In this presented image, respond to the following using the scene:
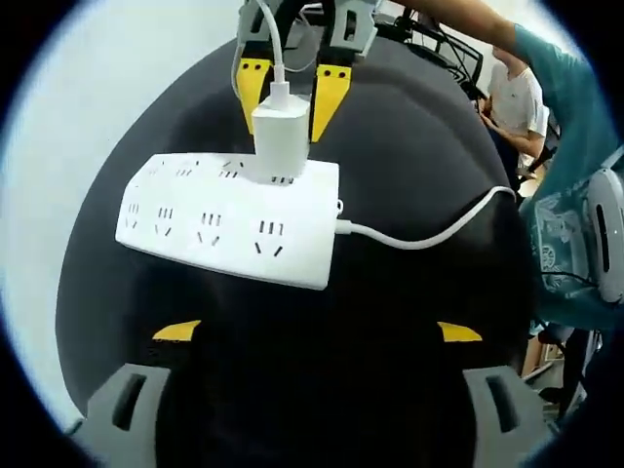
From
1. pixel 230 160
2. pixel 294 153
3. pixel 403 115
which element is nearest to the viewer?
pixel 294 153

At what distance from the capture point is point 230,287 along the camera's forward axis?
0.149 meters

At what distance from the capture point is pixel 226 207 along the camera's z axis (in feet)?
0.445

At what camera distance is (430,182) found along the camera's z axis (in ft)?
0.661

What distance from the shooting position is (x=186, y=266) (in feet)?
0.494

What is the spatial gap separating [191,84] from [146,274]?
358 mm

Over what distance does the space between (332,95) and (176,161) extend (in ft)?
0.496

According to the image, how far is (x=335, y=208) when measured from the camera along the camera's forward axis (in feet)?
0.467

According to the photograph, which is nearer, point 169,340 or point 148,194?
point 169,340

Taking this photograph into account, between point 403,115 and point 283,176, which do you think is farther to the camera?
point 403,115

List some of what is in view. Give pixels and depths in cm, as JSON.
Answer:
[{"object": "round black table", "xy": [409, 322], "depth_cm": 14.7}, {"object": "white charger", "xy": [282, 137], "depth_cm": 11.1}, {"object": "white power strip", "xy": [229, 221], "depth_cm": 13.3}]

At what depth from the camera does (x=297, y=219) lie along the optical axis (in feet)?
0.448

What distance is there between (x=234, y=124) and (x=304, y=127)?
0.158 m

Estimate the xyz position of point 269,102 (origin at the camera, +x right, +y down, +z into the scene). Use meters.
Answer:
(-0.028, -0.079, 0.103)

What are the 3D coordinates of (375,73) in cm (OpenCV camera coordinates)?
(11.6, -31.2, 29.7)

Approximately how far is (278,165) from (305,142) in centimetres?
2.3

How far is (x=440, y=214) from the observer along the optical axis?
0.615 feet

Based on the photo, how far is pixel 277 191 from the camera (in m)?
0.142
